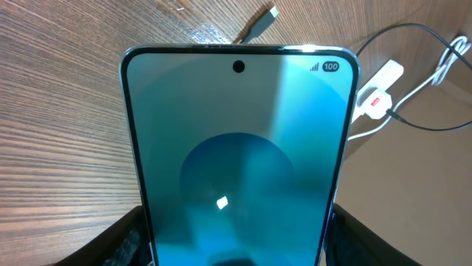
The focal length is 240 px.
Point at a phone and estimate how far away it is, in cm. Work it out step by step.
Position in the image: (240, 109)
Opposite edges: (134, 155), (341, 155)
Apparent size = 341 - 134 = 207 px
Actual size ≈ 7.1 cm
Distance from the camera = focal length × actual size / apparent size = 240 × 7.1 / 207 = 8.2 cm
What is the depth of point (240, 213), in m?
0.091
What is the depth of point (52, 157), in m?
0.198
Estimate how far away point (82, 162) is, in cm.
21.9
